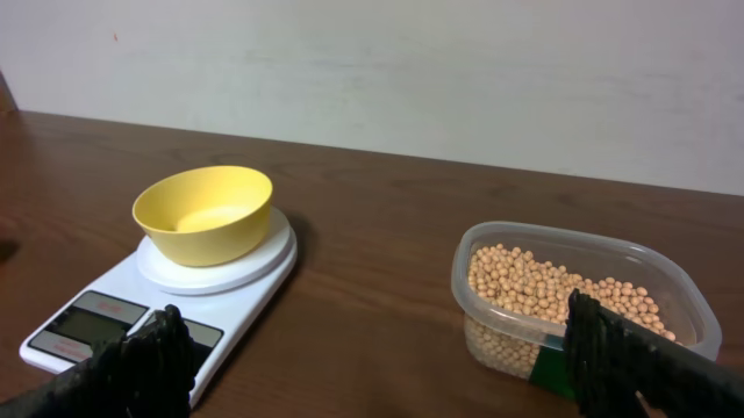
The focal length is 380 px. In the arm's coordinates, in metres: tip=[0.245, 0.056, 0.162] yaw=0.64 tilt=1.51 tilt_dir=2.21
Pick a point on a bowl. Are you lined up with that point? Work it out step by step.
Bowl: at (200, 213)
Spot straight below the gripper: below the picture
Error right in the picture ≈ -0.170 m
Error up in the picture ≈ 0.264 m
Picture right, in the arm's axes = (cos(yaw), sin(yaw)) = (cos(0.64), sin(0.64)) = (0.802, 0.597)
Picture up, in the arm's axes = (-sin(yaw), cos(yaw)) = (-0.597, 0.802)
Move = error right × picture right + error up × picture up = -0.170 × (0.802, 0.597) + 0.264 × (-0.597, 0.802) = (-0.294, 0.110) m
Target = tip + move = (0.245, 0.056) + (-0.294, 0.110) = (-0.049, 0.166) m
Length of the move = √((-0.294)² + 0.110²) = 0.314 m
Lined up (within 0.02 m)? 0.314 ≥ 0.02, so no
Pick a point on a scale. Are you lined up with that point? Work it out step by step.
Scale: at (221, 294)
Spot straight below the gripper: below the picture
Error right in the picture ≈ -0.125 m
Error up in the picture ≈ 0.178 m
Picture right, in the arm's axes = (cos(yaw), sin(yaw)) = (cos(0.64), sin(0.64)) = (0.802, 0.597)
Picture up, in the arm's axes = (-sin(yaw), cos(yaw)) = (-0.597, 0.802)
Move = error right × picture right + error up × picture up = -0.125 × (0.802, 0.597) + 0.178 × (-0.597, 0.802) = (-0.207, 0.068) m
Target = tip + move = (0.245, 0.056) + (-0.207, 0.068) = (0.038, 0.124) m
Length of the move = √((-0.207)² + 0.068²) = 0.218 m
Lined up (within 0.02 m)? 0.218 ≥ 0.02, so no
